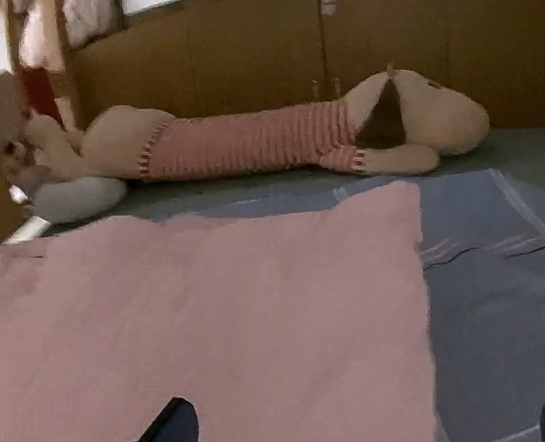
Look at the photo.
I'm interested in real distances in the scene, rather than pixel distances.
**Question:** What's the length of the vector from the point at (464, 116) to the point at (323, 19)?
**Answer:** 52.0cm

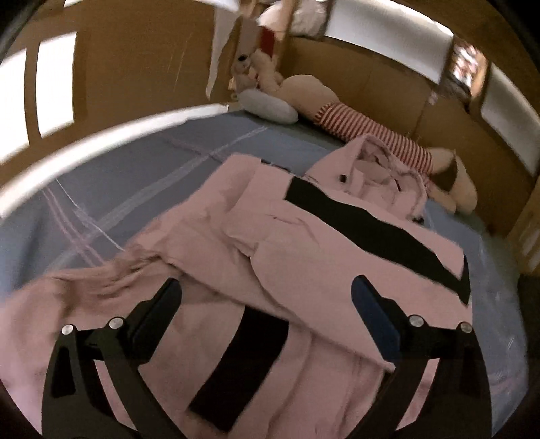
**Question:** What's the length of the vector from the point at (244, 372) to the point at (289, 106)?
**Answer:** 83.0cm

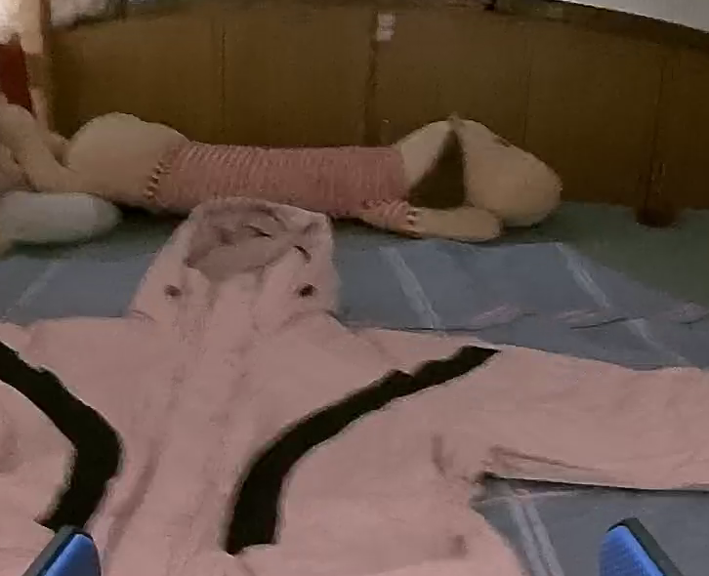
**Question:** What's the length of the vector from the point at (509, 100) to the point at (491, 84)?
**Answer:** 5.9cm

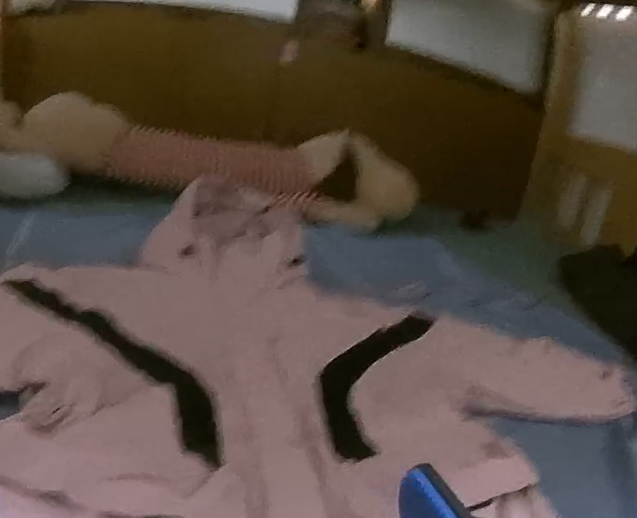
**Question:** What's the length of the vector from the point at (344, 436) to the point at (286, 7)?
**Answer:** 137.7cm

